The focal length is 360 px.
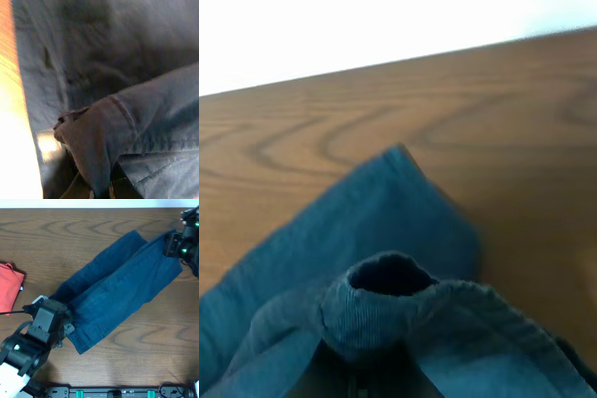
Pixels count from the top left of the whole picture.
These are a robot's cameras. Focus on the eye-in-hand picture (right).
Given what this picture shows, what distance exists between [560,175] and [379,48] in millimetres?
225

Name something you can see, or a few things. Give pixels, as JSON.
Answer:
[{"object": "cloth", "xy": [385, 298]}]

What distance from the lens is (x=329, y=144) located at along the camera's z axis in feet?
1.280

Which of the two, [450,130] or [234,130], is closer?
[450,130]

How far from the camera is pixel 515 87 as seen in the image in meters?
0.354

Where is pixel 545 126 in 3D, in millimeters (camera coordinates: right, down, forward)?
(129, -64, 332)

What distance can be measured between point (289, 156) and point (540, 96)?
26.4 centimetres

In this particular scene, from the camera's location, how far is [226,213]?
39.4cm

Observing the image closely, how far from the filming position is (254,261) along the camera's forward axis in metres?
0.345

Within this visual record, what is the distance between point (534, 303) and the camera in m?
0.281

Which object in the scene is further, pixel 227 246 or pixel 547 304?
pixel 227 246

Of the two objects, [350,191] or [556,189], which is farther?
[350,191]

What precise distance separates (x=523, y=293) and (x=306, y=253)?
18.9 centimetres

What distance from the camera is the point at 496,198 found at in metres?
0.319

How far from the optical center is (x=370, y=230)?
1.077 feet

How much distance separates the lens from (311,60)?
41.1 centimetres

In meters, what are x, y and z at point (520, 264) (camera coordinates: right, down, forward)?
(0.095, 0.052, 0.295)

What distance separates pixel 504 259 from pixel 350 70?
27.5 cm
